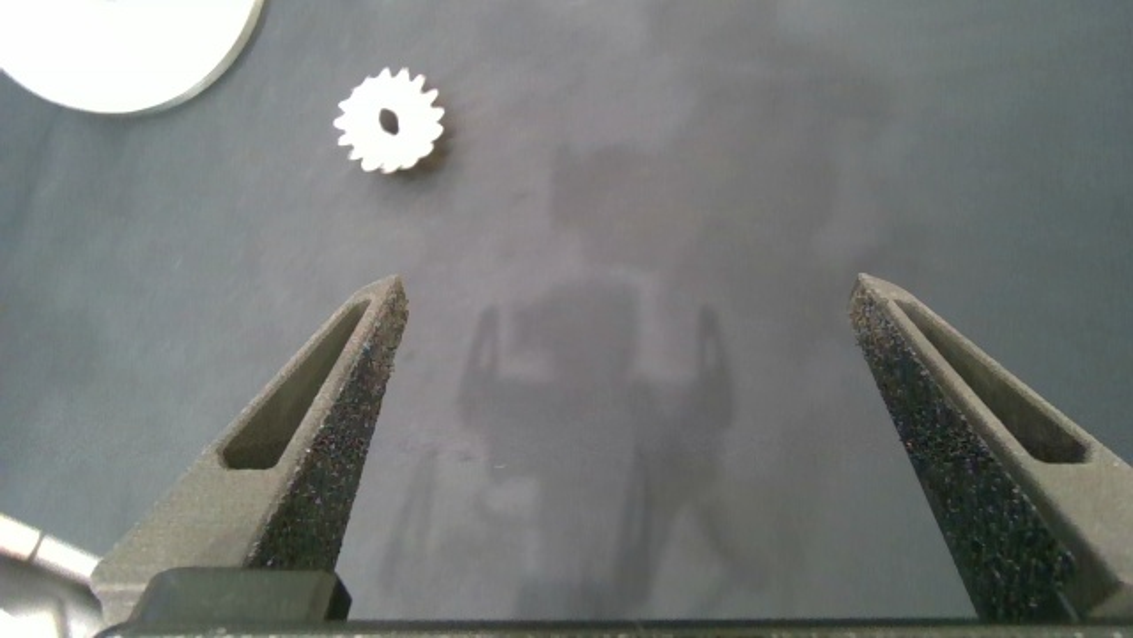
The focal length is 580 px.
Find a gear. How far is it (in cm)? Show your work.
Location: (386, 123)
Opposite edges: (350, 157), (425, 92)
Span in the image = √((425 - 350)² + (157 - 92)²) = 99 px
Real span ≈ 4.3 cm
Depth = focal length × real span / span in the image = 580 × 4.3 / 99 = 25.2 cm
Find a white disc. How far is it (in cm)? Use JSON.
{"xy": [112, 55], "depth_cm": 26.8}
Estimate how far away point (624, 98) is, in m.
0.270
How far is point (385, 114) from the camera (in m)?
0.253
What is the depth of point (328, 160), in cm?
27.6
